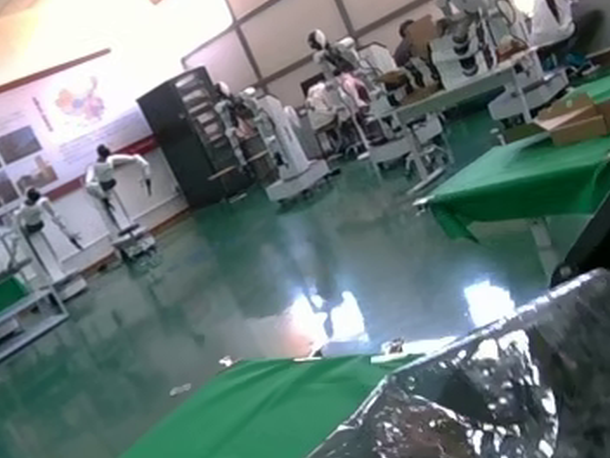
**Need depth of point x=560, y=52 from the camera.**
Estimated at 681.7 centimetres.

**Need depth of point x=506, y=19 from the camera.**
Estimated at 515.6 centimetres.

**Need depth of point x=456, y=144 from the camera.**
Estimated at 629.2 centimetres.

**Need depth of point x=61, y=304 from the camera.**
Estimated at 716.2 centimetres.

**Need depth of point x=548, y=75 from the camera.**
Estimated at 580.4 centimetres.

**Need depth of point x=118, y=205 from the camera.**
Estimated at 823.0 centimetres.

